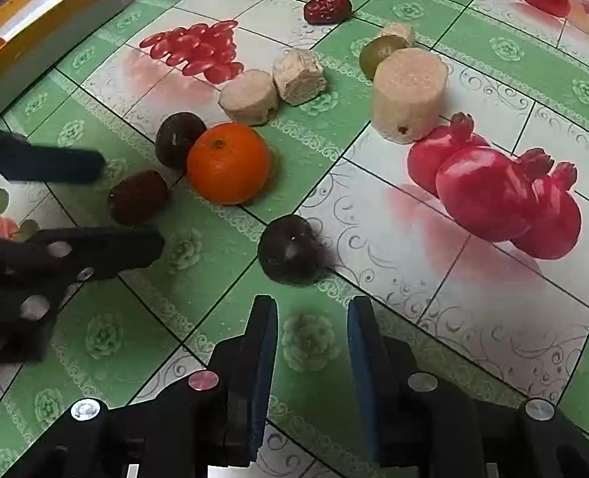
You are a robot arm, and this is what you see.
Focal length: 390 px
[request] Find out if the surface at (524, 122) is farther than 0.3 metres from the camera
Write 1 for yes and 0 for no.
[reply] 0
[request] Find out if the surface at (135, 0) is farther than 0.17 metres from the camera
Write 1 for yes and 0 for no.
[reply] 1
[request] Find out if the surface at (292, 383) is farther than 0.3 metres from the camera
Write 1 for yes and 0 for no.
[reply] 0
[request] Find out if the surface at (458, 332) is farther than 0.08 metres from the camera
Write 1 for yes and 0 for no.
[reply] 1
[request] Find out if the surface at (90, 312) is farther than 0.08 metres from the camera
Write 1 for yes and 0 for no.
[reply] 1
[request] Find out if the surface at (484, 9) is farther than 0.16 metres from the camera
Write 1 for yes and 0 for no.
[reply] 1
